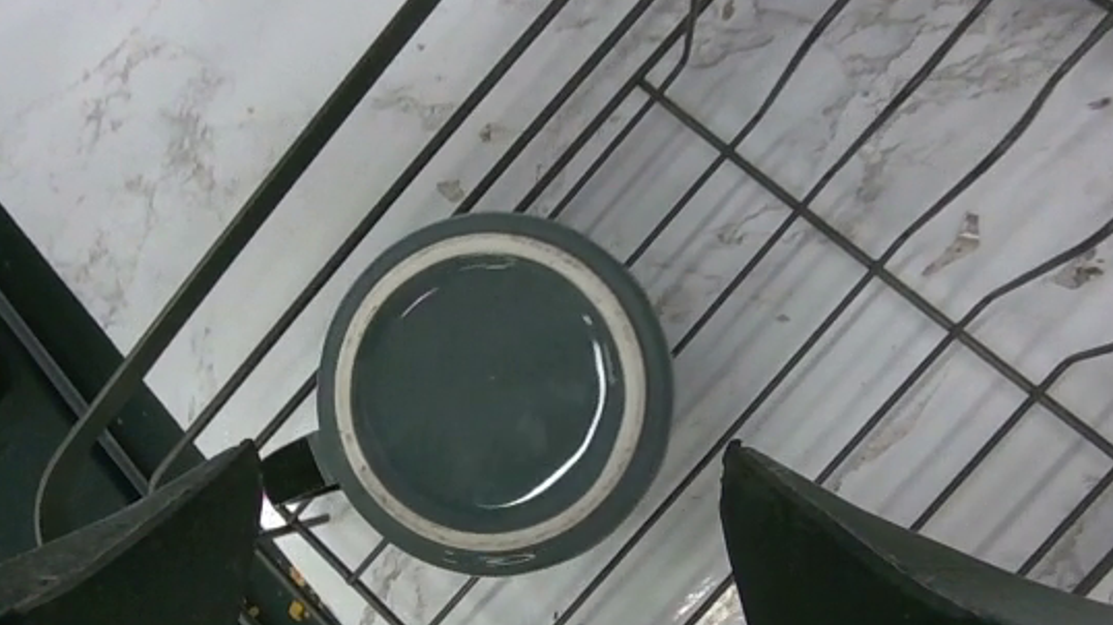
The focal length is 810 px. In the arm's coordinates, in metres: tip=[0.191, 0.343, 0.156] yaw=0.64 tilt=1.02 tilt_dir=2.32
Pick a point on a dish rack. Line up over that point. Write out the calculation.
Dish rack: at (863, 152)
Going straight down, the gripper lands at: (514, 468)
Error right in the image ≈ 0.109 m
Error up in the image ≈ 0.107 m
Image right, in the arm's axes = (cos(yaw), sin(yaw)) = (cos(0.64), sin(0.64)) = (0.802, 0.597)
Image up, in the arm's axes = (-sin(yaw), cos(yaw)) = (-0.597, 0.802)
Move = error right × image right + error up × image up = 0.109 × (0.802, 0.597) + 0.107 × (-0.597, 0.802) = (0.024, 0.151) m
New position = tip + move = (0.191, 0.343) + (0.024, 0.151) = (0.215, 0.494) m
Distance to move = √(0.024² + 0.151²) = 0.153 m
Lined up to begin with (within 0.02 m)? 0.153 ≥ 0.02, so no
